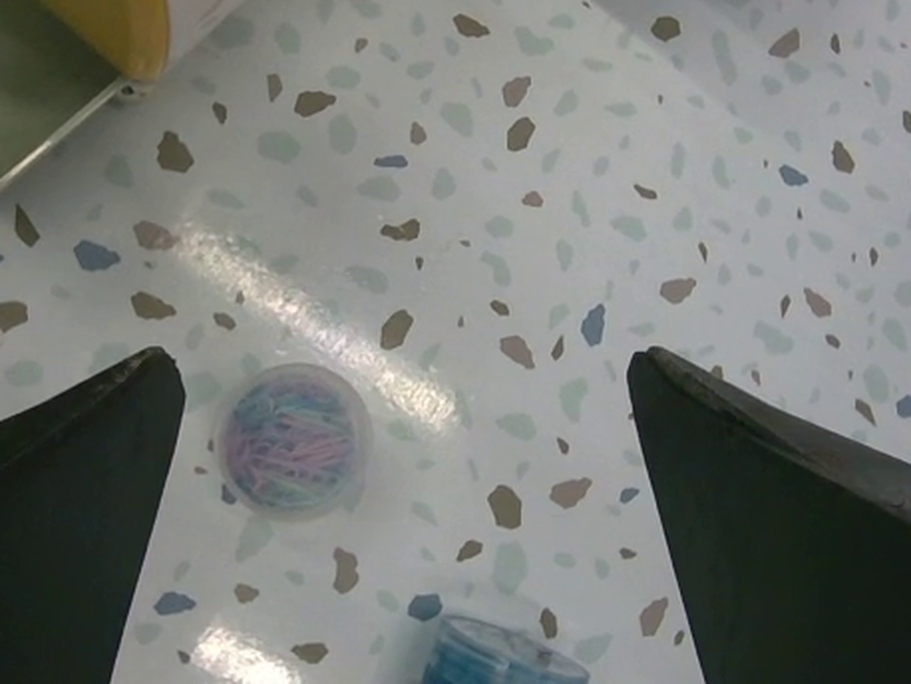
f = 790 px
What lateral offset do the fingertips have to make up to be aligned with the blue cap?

Estimate: 3.4 centimetres right.

